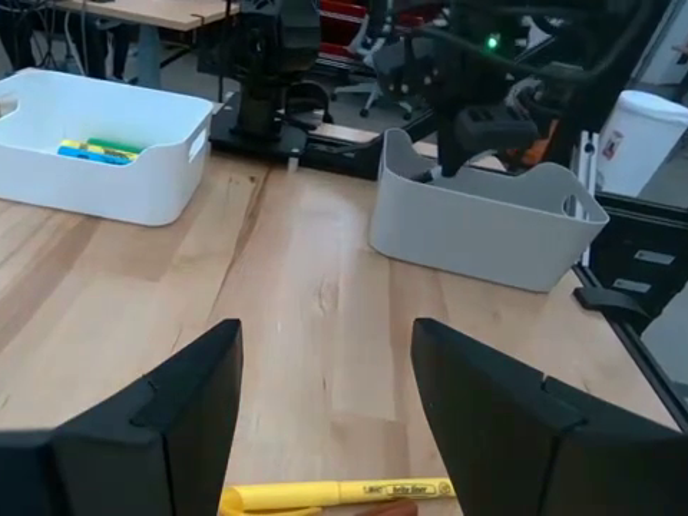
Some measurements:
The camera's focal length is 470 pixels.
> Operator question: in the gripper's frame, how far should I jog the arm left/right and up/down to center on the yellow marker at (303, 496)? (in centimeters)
Left by 0.4 cm; down by 13.2 cm.
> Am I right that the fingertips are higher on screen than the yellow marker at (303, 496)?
Yes.
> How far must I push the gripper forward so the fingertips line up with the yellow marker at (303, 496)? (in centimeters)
Approx. 8.0 cm.
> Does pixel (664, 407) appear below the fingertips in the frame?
Yes.
